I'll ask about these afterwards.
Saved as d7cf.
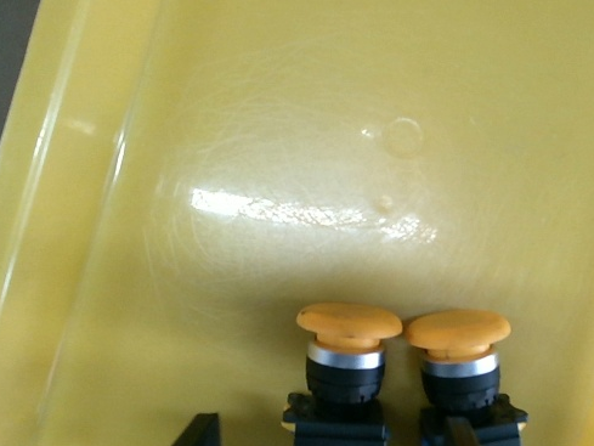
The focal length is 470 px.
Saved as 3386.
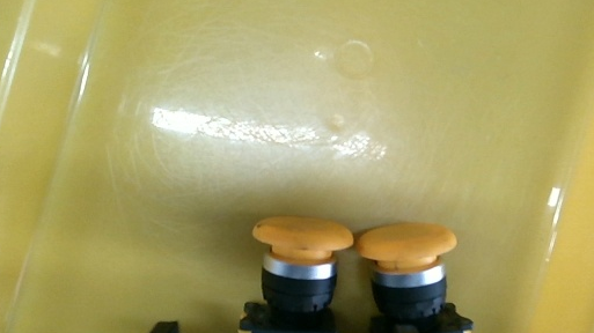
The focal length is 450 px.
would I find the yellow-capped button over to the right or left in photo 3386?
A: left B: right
B: right
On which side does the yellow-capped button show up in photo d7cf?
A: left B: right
B: right
